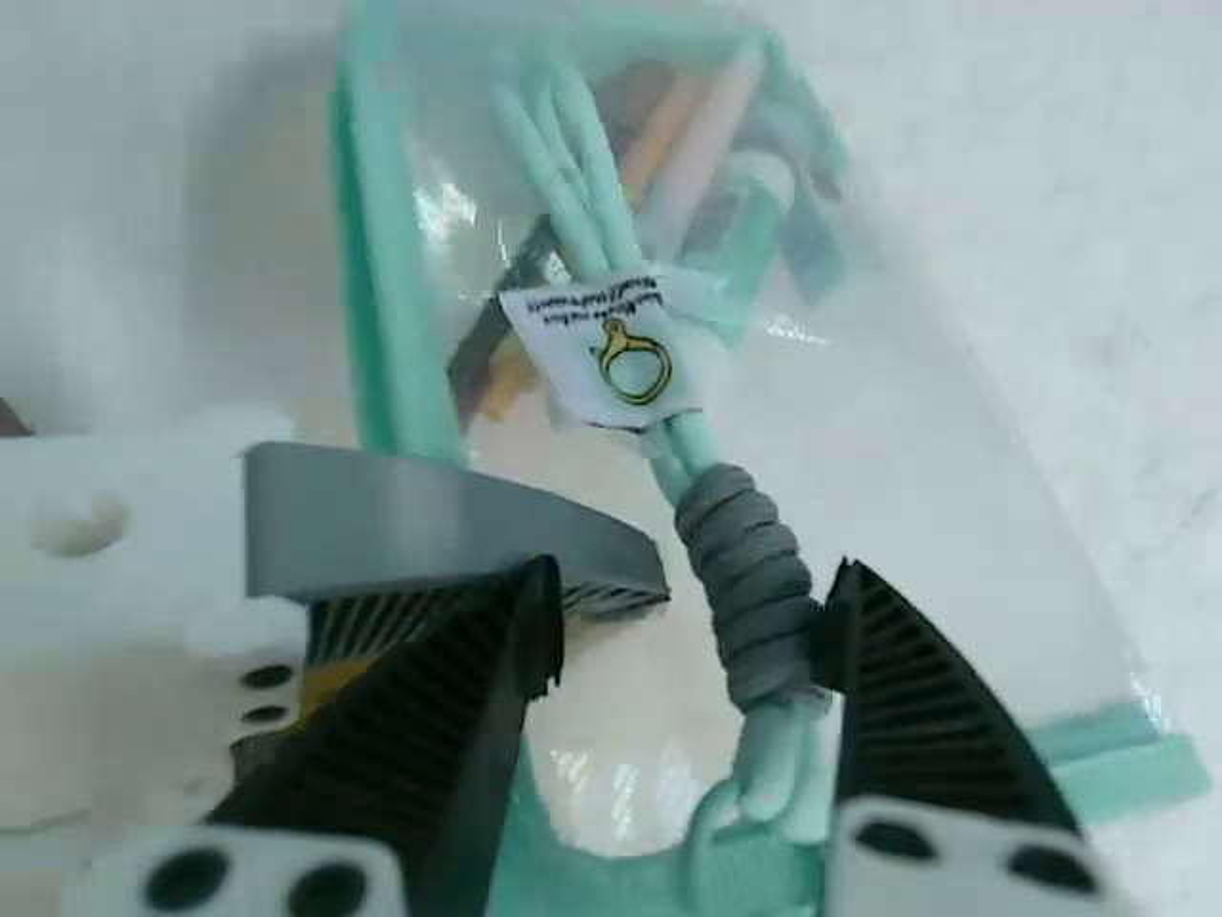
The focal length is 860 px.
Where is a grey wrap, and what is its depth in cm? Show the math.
Pixel: (749, 564)
Opposite edges: (716, 467), (790, 698)
Size in pixels = sqrt((790 - 716)^2 + (698 - 467)^2) = 243 px
True size ≈ 4.1 cm
Distance = focal length * true size / size in pixels = 860 * 4.1 / 243 = 14.5 cm
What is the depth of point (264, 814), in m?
0.081
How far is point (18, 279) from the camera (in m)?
0.262
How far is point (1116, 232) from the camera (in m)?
0.271
